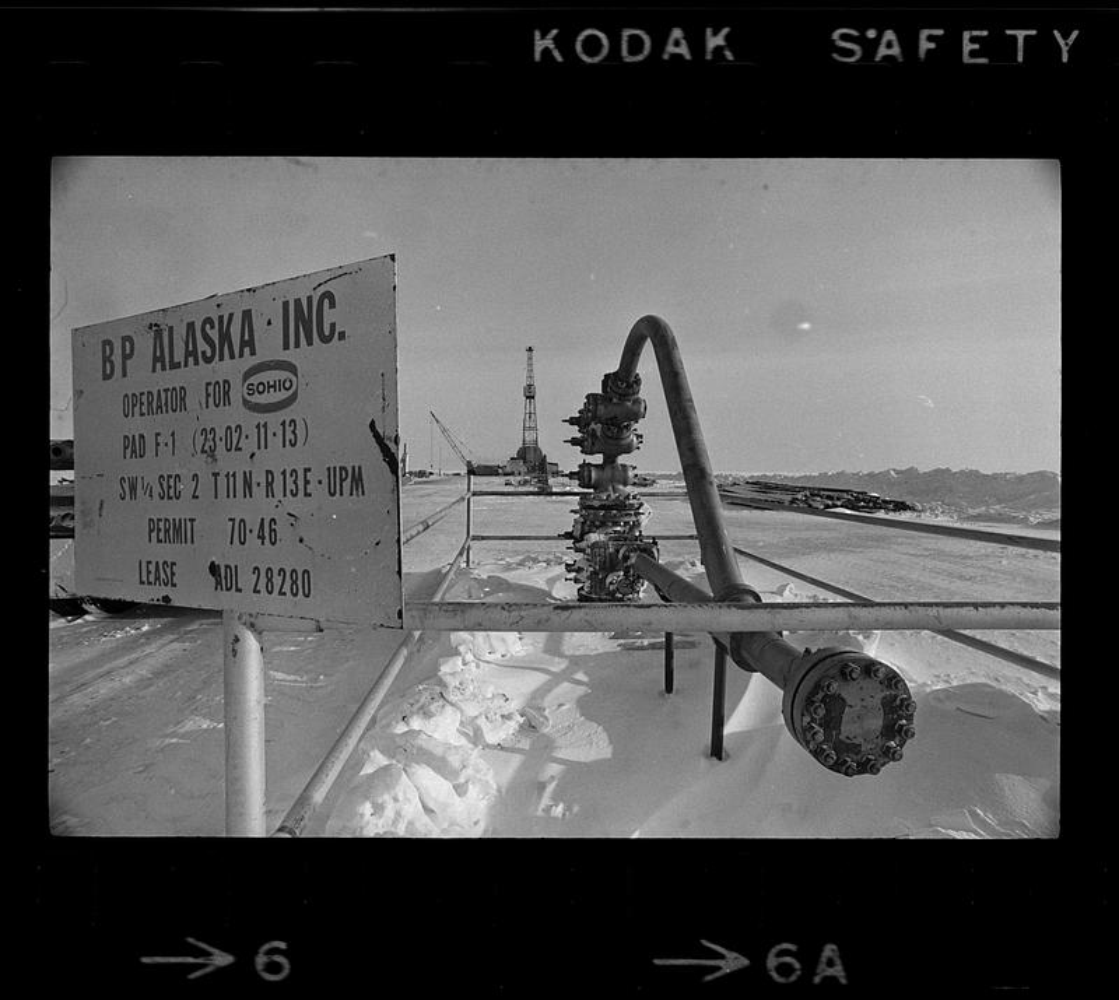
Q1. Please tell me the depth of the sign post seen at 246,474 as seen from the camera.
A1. 1.6 m

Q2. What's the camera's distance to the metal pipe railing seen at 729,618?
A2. 1.5 m

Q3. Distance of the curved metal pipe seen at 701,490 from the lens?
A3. 3.0 m

